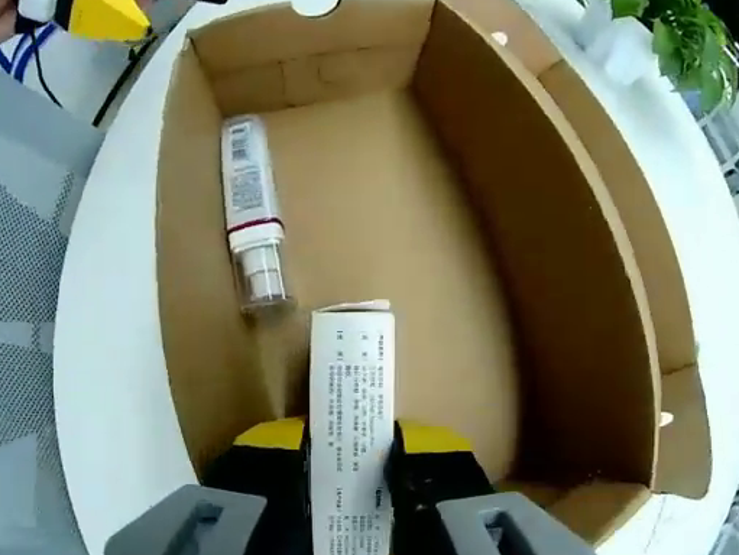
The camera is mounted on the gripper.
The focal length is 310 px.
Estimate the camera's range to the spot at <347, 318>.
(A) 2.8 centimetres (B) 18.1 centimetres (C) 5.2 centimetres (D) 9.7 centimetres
(D) 9.7 centimetres
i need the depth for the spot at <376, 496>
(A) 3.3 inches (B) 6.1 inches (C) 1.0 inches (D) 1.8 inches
(A) 3.3 inches
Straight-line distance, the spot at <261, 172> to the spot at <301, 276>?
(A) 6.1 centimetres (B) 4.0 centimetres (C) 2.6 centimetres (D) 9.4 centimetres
(A) 6.1 centimetres
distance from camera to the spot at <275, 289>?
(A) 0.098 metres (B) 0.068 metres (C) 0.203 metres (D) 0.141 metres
(D) 0.141 metres
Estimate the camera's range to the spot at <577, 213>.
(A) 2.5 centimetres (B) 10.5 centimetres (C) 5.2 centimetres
(B) 10.5 centimetres
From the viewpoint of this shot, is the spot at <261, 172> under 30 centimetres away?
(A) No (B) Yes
(B) Yes
